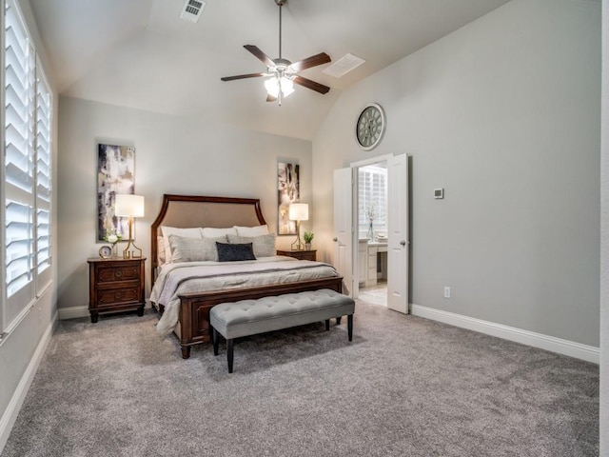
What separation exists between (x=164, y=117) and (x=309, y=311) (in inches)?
144

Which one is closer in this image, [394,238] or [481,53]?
[481,53]

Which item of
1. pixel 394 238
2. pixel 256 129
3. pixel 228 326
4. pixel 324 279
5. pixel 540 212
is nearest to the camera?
pixel 228 326

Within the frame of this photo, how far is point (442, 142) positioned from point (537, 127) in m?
1.02

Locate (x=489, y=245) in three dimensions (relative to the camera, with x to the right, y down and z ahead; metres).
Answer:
(2.00, 0.18, 3.51)

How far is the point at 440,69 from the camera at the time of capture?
3971 mm

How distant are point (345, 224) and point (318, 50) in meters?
2.55

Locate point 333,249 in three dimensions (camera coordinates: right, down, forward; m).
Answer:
(0.50, 0.37, 5.66)

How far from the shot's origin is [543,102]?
3078mm

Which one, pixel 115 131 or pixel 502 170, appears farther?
pixel 115 131

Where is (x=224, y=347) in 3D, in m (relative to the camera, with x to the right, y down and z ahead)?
(-0.78, 1.15, 3.17)

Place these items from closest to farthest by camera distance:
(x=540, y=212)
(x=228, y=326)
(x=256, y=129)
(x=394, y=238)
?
(x=228, y=326) < (x=540, y=212) < (x=394, y=238) < (x=256, y=129)

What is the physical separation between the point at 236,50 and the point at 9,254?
3.64m

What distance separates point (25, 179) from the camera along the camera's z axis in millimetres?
2211

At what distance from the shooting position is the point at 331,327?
3.74 metres

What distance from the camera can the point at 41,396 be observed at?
2209mm

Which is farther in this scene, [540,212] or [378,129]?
[378,129]

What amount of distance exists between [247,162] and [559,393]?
483 cm

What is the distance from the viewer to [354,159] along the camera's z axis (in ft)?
17.3

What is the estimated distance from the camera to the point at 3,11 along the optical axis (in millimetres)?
1702

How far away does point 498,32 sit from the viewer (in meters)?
3.41

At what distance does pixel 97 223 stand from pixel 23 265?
232 centimetres

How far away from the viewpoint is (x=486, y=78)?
352 centimetres
